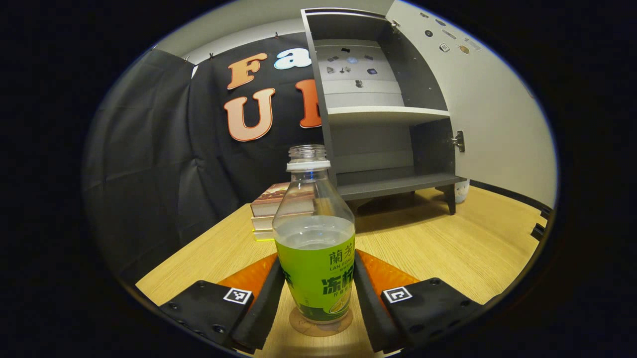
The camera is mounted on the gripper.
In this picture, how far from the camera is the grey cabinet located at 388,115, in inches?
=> The camera is 14.0 in from the grey cabinet located at 388,115.
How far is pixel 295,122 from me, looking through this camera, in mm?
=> That's 752 mm.
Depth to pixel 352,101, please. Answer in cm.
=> 57.9 cm.
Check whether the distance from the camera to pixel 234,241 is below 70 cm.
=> Yep
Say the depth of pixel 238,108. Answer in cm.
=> It's 75.4 cm away.
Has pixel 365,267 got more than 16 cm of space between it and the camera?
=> Nope
